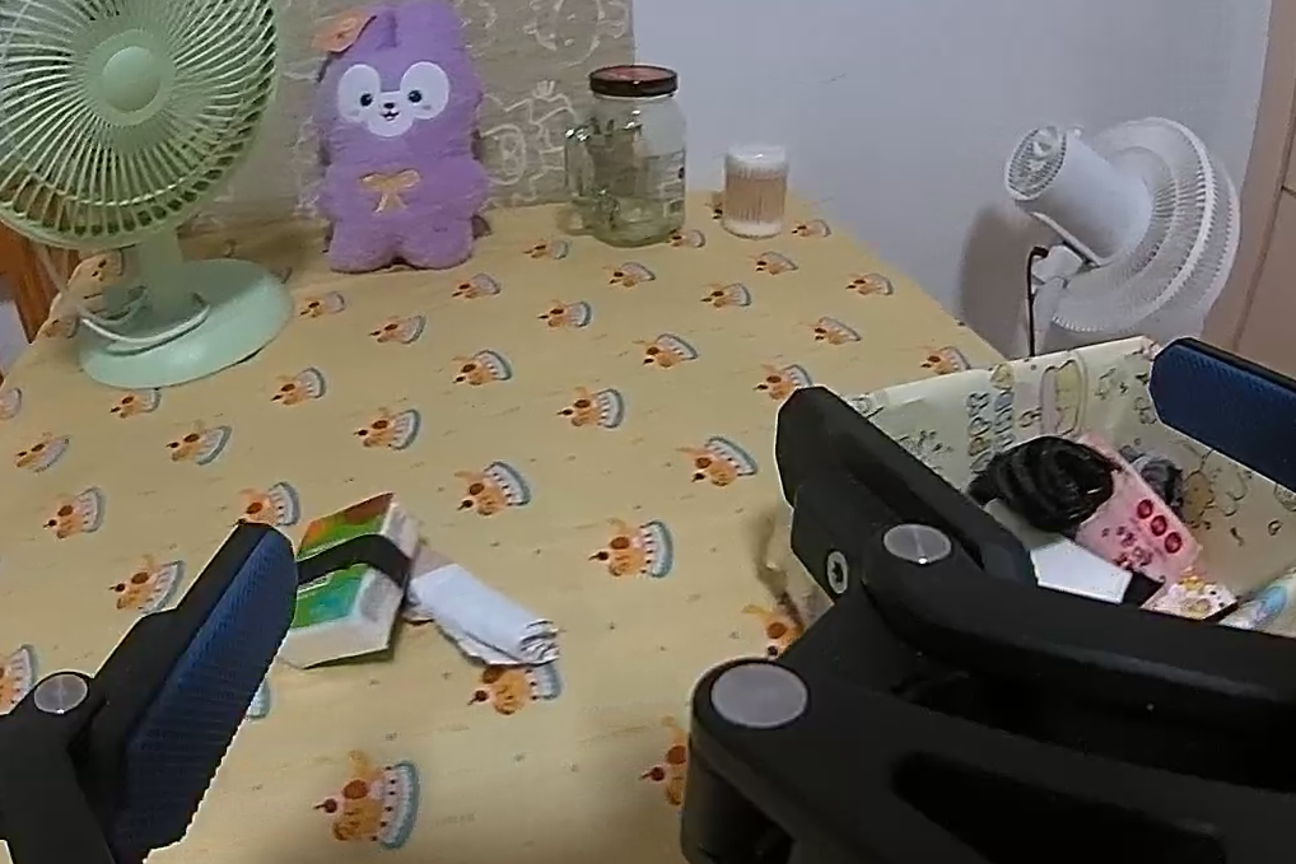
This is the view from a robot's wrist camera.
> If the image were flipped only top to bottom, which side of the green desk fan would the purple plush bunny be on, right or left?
Right
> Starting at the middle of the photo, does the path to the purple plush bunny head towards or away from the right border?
Away from
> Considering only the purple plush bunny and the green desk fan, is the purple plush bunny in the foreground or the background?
The background
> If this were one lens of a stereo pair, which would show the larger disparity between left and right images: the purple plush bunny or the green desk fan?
The green desk fan
